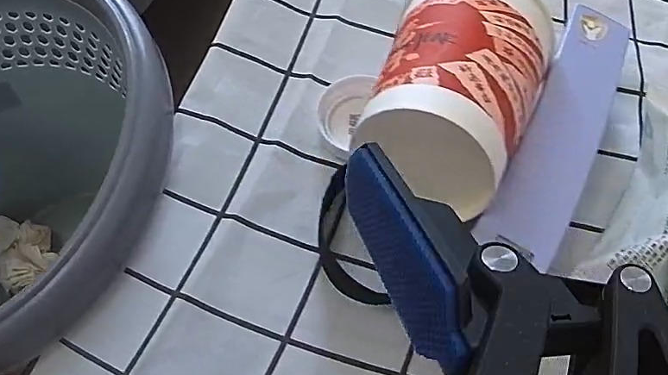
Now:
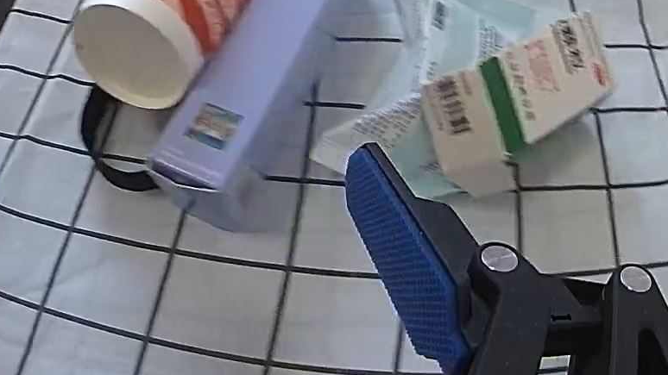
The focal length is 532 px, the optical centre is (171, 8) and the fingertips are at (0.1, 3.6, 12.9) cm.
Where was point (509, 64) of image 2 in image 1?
out of view
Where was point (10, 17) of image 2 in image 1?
[211, 53]
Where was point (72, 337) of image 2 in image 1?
out of view
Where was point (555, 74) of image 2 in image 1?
out of view
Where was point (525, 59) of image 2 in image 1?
out of view
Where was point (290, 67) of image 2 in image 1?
[581, 192]
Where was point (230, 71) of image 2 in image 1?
[527, 190]
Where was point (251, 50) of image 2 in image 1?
[548, 167]
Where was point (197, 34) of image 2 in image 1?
[508, 150]
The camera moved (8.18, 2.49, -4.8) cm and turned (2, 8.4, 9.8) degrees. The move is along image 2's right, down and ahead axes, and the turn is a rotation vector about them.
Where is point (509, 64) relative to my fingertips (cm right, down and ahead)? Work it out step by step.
In image 1: out of view, so can't triangulate
Estimated depth ≈ 16.1 cm
Right of the camera ≈ 12.1 cm
Down from the camera ≈ 2.0 cm
From the fingertips = (right, down, depth) − fingertips = (12.1, 2.0, 16.1) − (0.1, 3.6, 12.9) = (12.0, -1.6, 3.2) cm
Is that point where the fingertips would close? no
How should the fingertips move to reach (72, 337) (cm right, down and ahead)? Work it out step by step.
In image 1: out of view, so can't triangulate
Estimated depth ≈ 17.8 cm
Right of the camera ≈ -3.9 cm
Down from the camera ≈ 13.0 cm
From the fingertips = (right, down, depth) − fingertips = (-3.9, 13.0, 17.8) − (0.1, 3.6, 12.9) = (-4.0, 9.4, 4.9) cm
Is that point where the fingertips would close? no
